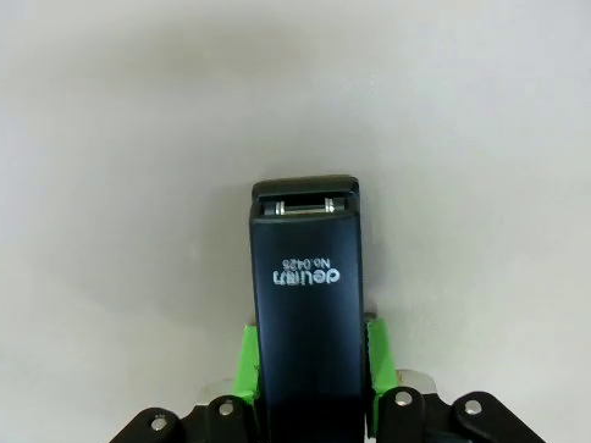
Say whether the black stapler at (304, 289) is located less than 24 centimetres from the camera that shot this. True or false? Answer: true
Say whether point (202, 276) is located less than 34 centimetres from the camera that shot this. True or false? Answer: true
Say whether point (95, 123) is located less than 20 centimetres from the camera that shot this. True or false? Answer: true
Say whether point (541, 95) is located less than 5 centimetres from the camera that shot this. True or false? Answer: false
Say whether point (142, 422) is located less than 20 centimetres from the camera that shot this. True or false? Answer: true
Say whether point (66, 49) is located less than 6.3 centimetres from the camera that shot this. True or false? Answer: false
